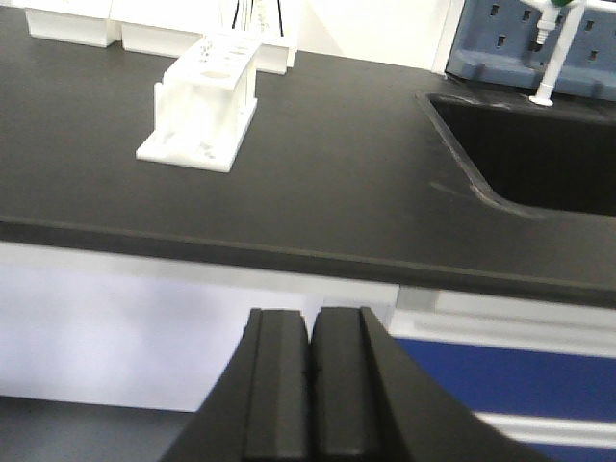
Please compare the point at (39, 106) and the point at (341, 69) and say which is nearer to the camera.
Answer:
the point at (39, 106)
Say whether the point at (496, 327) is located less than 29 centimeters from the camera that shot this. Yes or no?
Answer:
no
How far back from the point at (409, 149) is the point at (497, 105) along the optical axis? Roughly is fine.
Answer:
~26 centimeters
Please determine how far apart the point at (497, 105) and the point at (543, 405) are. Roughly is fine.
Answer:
~56 centimeters
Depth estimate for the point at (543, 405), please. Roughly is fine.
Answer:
~55 centimeters
